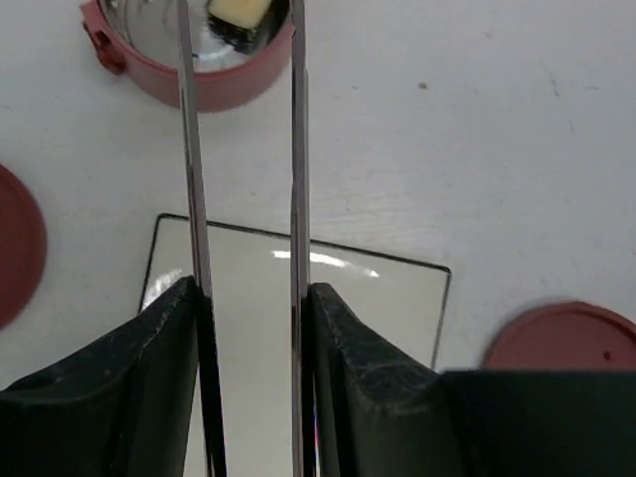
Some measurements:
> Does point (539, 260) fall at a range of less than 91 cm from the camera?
Yes.
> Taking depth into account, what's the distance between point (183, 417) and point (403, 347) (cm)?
About 27.6 cm.
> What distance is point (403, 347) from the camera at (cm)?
About 37.4 cm.
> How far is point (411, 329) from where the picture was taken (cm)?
About 37.4 cm.
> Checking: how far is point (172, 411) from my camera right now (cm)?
About 10.5 cm.
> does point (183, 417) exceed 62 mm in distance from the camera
Yes.
